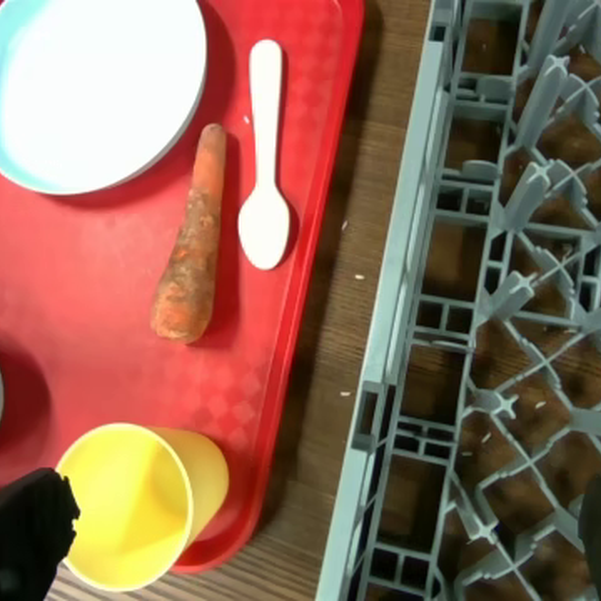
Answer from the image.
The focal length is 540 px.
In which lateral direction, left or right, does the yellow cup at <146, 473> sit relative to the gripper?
left
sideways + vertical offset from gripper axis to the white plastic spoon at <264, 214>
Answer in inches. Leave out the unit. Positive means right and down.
(-1.6, 1.0)
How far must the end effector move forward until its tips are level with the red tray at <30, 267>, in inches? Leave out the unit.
11.2
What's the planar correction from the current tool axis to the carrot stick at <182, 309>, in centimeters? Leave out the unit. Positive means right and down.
(-8.5, 6.7)
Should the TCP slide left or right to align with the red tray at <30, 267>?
left
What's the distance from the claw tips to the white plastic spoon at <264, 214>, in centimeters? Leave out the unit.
27.4
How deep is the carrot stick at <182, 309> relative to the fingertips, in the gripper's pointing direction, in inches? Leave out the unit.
8.5
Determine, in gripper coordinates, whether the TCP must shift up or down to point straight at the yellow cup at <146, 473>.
down
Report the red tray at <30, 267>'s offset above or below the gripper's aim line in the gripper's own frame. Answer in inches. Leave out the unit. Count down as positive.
2.7
